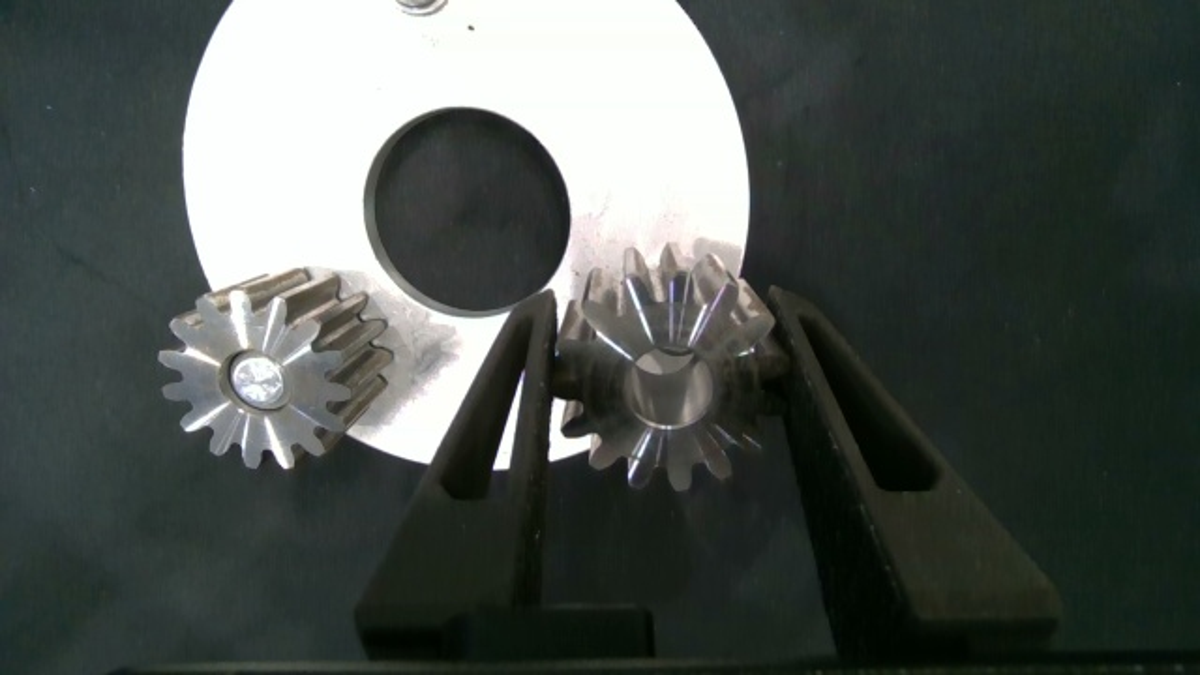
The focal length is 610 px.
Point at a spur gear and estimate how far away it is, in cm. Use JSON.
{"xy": [276, 362], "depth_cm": 12.9}
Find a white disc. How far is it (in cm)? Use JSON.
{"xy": [327, 74], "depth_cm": 13.9}
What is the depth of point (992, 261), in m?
0.16
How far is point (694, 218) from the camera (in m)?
0.15
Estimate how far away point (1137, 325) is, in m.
0.16
